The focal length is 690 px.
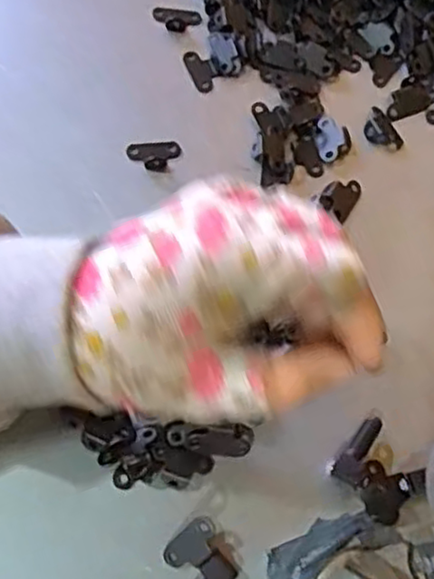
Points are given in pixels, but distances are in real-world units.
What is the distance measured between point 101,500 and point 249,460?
7.0cm

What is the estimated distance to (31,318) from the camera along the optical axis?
0.236 metres

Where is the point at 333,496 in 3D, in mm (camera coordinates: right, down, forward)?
(54, 95, 319)

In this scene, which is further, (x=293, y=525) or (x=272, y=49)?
(x=272, y=49)

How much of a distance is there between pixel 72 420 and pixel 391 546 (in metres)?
0.156

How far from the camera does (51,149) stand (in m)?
0.386

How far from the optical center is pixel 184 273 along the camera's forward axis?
0.219 meters

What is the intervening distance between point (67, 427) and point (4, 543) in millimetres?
56

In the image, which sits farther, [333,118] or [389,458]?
[333,118]

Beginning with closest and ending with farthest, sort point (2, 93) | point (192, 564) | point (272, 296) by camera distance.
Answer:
point (272, 296) < point (192, 564) < point (2, 93)

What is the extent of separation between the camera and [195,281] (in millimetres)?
219

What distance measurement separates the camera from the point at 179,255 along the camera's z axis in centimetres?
22.1

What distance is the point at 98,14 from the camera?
420mm

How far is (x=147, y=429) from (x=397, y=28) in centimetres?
28.7

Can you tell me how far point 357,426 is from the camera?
1.079 feet

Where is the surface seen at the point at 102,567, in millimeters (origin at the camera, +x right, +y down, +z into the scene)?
(-50, 122, 301)

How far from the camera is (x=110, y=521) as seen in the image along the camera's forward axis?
0.307 meters

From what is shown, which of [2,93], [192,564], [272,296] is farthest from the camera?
[2,93]

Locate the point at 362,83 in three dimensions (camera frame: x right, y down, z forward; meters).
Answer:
(0.087, -0.122, 0.417)

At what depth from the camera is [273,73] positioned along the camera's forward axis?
0.411m

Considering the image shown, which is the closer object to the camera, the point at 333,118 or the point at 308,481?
the point at 308,481

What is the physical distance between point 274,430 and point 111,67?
231 mm

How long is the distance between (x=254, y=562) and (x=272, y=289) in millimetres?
146
